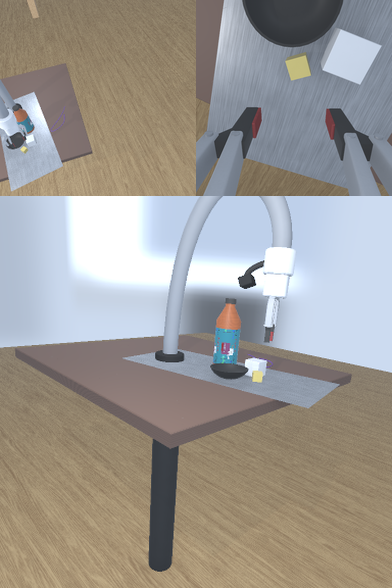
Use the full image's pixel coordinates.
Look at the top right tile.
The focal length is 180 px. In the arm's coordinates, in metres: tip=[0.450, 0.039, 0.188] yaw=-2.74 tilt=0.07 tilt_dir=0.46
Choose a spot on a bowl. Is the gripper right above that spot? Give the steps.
Bowl: pixel (292, 16)
Spot straight below the gripper: (300, 76)
Error right in the image ≈ -0.011 m
Error up in the image ≈ 0.072 m
Image right, in the arm's axes = (cos(yaw), sin(yaw)) = (cos(-2.74), sin(-2.74)) = (-0.920, -0.391)
Image up, in the arm's axes = (-sin(yaw), cos(yaw)) = (0.391, -0.920)
Move = error right · image right + error up · image up = -0.011 · (-0.920, -0.391) + 0.072 · (0.391, -0.920) = (0.038, -0.062) m
Target = tip + move = (0.450, 0.039) + (0.038, -0.062) = (0.488, -0.023) m
Length of the move = √(0.038² + (-0.062)²) = 0.073 m
Lined up (within 0.02 m)? 0.073 ≥ 0.02, so no
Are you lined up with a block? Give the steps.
Block: pixel (298, 66)
Spot straight below the gripper: (300, 76)
Error right in the image ≈ -0.002 m
Error up in the image ≈ 0.019 m
Image right, in the arm's axes = (cos(yaw), sin(yaw)) = (cos(-2.74), sin(-2.74)) = (-0.920, -0.391)
Image up, in the arm's axes = (-sin(yaw), cos(yaw)) = (0.391, -0.920)
Move = error right · image right + error up · image up = -0.002 · (-0.920, -0.391) + 0.019 · (0.391, -0.920) = (0.009, -0.017) m
Target = tip + move = (0.450, 0.039) + (0.009, -0.017) = (0.459, 0.022) m
Length of the move = √(0.009² + (-0.017)²) = 0.019 m
Lined up (within 0.02 m)? 0.019 < 0.02, so yes
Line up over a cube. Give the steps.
Cube: pixel (349, 56)
Spot straight below the gripper: (300, 76)
Error right in the image ≈ 0.049 m
Error up in the image ≈ 0.034 m
Image right, in the arm's axes = (cos(yaw), sin(yaw)) = (cos(-2.74), sin(-2.74)) = (-0.920, -0.391)
Image up, in the arm's axes = (-sin(yaw), cos(yaw)) = (0.391, -0.920)
Move = error right · image right + error up · image up = 0.049 · (-0.920, -0.391) + 0.034 · (0.391, -0.920) = (-0.032, -0.050) m
Target = tip + move = (0.450, 0.039) + (-0.032, -0.050) = (0.418, -0.011) m
Length of the move = √((-0.032)² + (-0.050)²) = 0.059 m
Lined up to begin with (within 0.02 m)? 0.059 ≥ 0.02, so no
